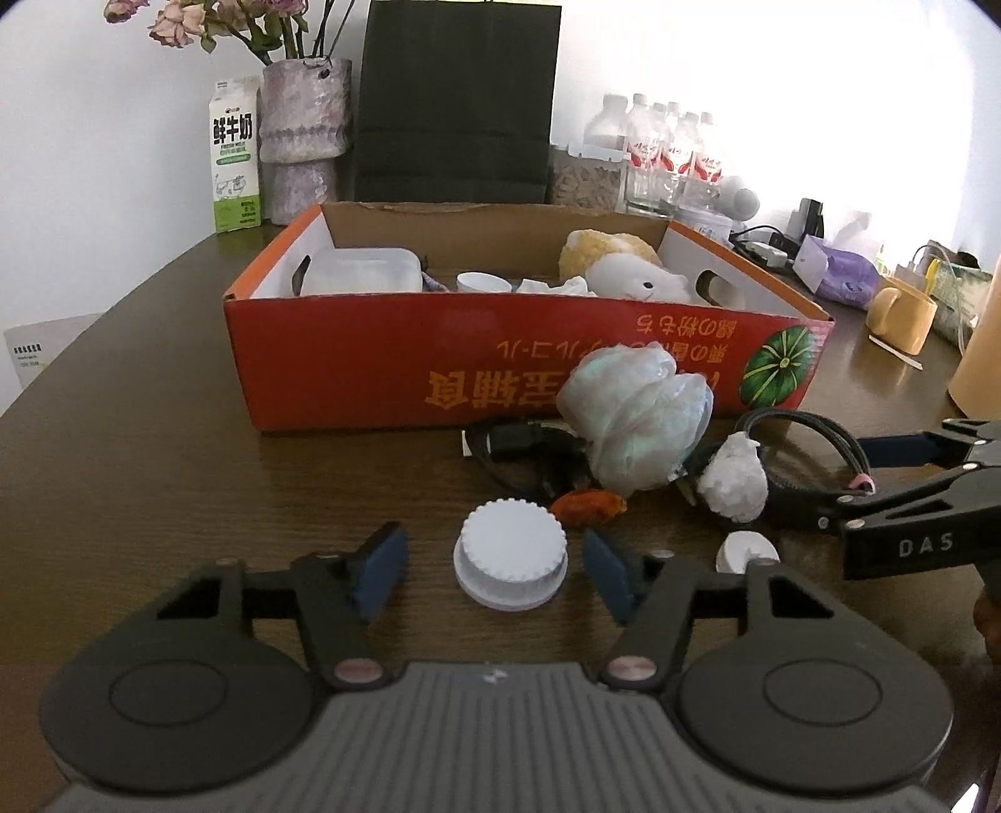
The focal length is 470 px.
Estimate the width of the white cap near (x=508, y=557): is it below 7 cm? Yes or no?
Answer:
yes
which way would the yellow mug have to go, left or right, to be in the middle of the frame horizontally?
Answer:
left
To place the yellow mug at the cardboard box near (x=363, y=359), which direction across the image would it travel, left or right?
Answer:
left
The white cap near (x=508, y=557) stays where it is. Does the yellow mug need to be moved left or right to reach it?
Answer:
left
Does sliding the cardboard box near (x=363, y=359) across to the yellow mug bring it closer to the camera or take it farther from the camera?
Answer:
farther
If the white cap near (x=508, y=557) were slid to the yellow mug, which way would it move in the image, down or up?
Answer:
up
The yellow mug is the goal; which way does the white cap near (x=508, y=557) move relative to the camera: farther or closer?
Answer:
farther
